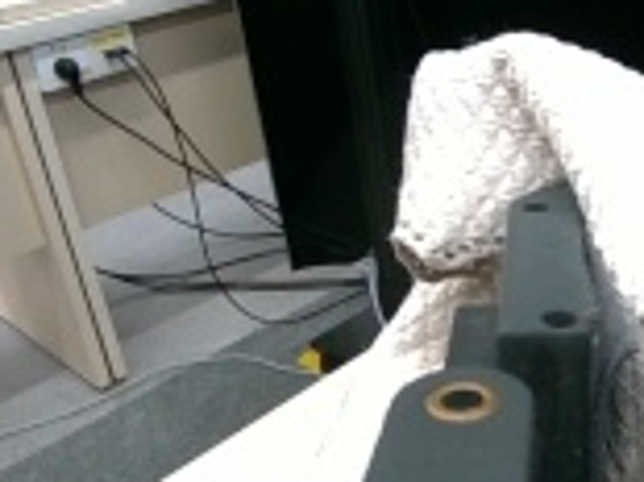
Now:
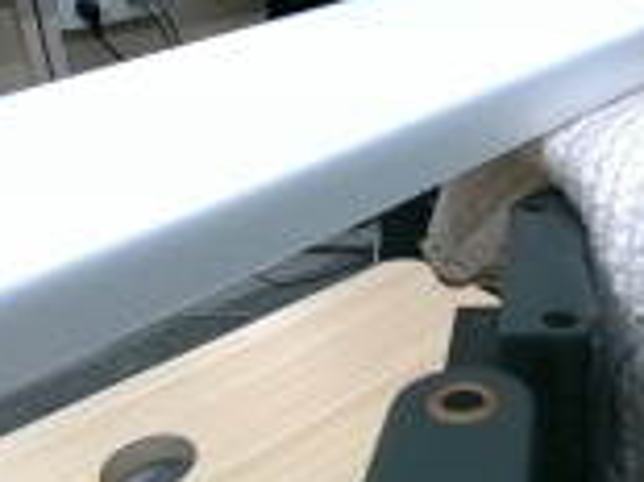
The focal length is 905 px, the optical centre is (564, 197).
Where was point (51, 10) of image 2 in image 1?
[30, 73]
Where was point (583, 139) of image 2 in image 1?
moved
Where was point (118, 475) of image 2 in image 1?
out of view
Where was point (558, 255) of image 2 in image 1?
on the gripper
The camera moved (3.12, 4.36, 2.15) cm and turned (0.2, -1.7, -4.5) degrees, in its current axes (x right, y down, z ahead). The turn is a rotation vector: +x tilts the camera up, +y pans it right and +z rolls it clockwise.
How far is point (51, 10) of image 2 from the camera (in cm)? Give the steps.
In image 1: (30, 73)
Lens distortion: small
With the camera's turn undone = (30, 73) rotated by (-0.2, 1.7, 4.5) degrees = (77, 38)
Parallax in y = 38 − 10 = 28 px
Pixels from centre = 38 − 197 = -159 px
Depth = (focal length × move down − pixels from centre × move ahead) ÷ parallax = (905 × 4.36 − (-159) × 2.15) ÷ 28 = (3945.8 − (-341.85)) ÷ 28 = 4287.65 ÷ 28 = 153.1 cm
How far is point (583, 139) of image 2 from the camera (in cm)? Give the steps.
In image 1: it moved, so can't triangulate
Depth ≈ 9.9 cm
